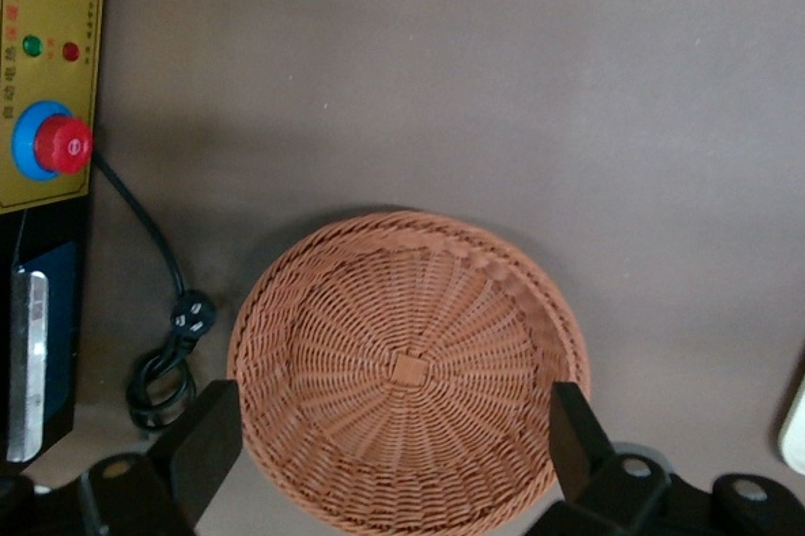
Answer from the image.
Q1. The red stop button is the target. How far do I shift sideways and vertically to align (inches)? Answer in JSON. Positive means right and down.
A1. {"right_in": -9.8, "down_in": -2.7}

Q2. How far in the gripper's pointing direction does the basket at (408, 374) lie beyond the fingertips (inches)? Answer in JSON.
A2. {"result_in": 11.3}

Q3. How far forward is the red stop button, measured from the fingertips along where the gripper points (inches)? Answer in JSON.
A3. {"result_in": 8.6}

